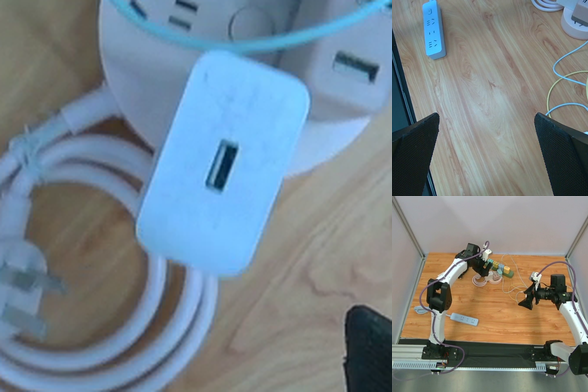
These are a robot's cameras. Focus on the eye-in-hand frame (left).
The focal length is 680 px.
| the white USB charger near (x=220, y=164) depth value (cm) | 17.6 |
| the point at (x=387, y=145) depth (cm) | 26.4 |
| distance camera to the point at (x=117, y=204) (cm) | 25.6 |
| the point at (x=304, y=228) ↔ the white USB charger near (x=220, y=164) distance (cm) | 9.6 |
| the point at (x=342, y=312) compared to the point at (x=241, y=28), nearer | point at (x=241, y=28) |
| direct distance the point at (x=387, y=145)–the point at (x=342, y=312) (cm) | 6.6 |
